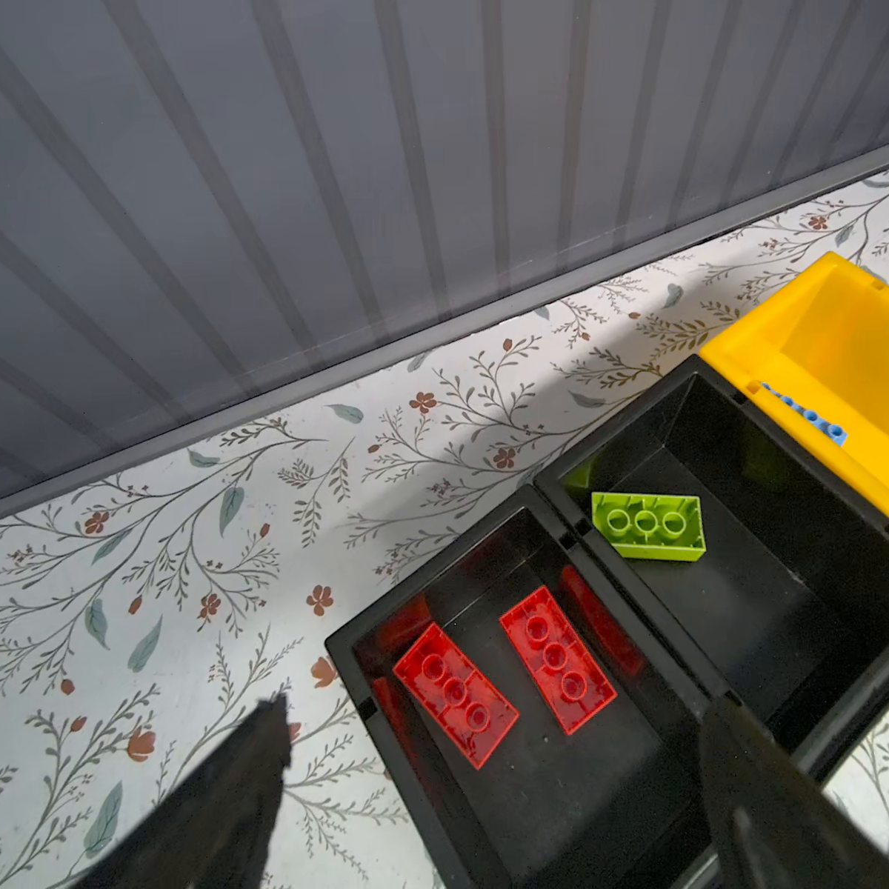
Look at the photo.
**Question:** Hooking the green brick at (650, 526) and towing it rightward across the picture would take it which way, away from the centre or toward the centre?
**Answer:** away from the centre

**Question:** Which of the gripper's sides, right or left, faces the red lego at (576, 690) from the wrist camera's view?
**Answer:** right

